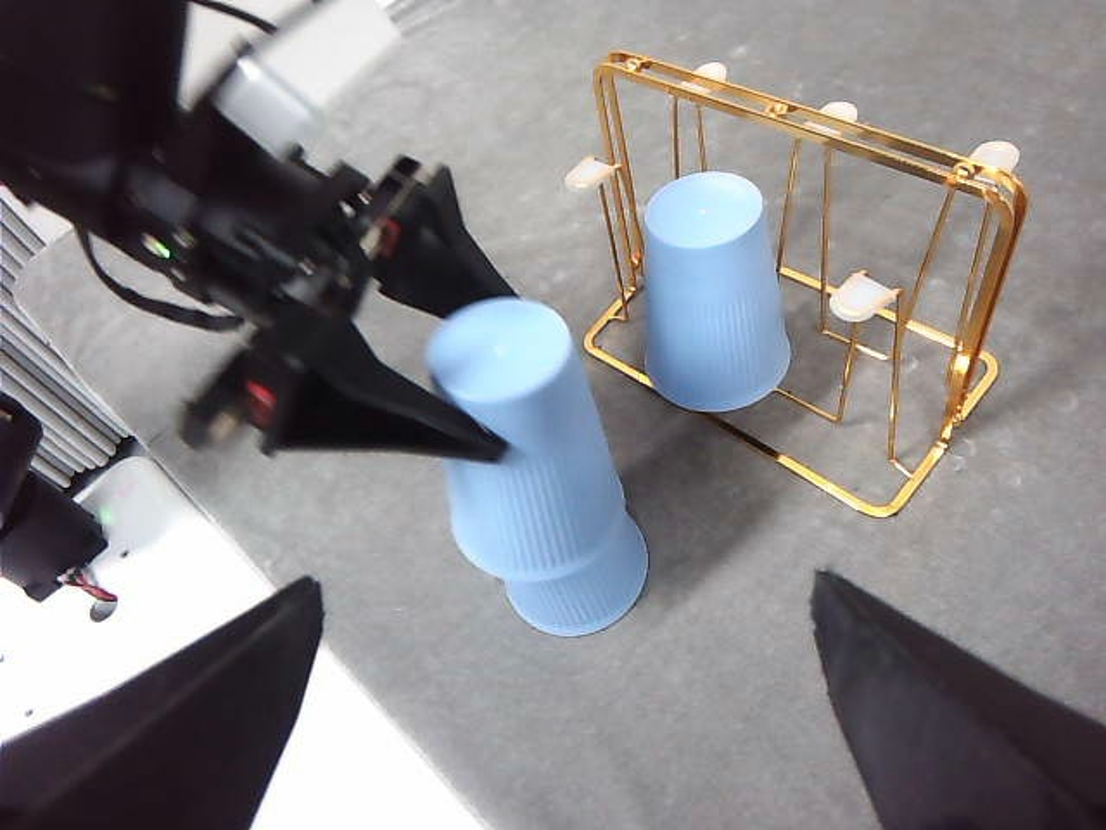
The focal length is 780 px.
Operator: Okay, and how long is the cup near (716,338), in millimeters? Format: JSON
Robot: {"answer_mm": 124}
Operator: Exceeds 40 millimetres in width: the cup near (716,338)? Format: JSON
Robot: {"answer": true}
